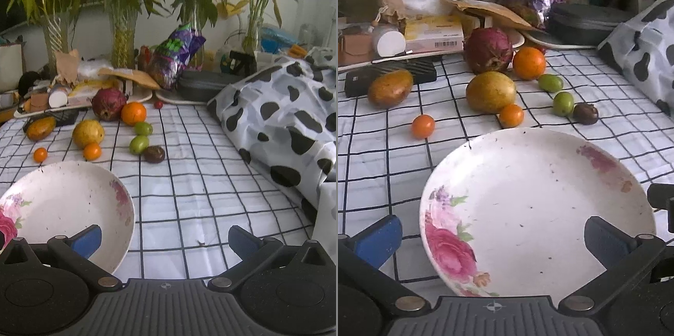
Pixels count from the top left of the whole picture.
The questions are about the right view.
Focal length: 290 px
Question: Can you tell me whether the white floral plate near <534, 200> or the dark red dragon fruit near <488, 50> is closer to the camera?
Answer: The white floral plate

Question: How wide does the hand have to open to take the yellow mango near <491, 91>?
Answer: Approximately 6.4 cm

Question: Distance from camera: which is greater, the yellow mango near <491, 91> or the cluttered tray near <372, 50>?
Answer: The cluttered tray

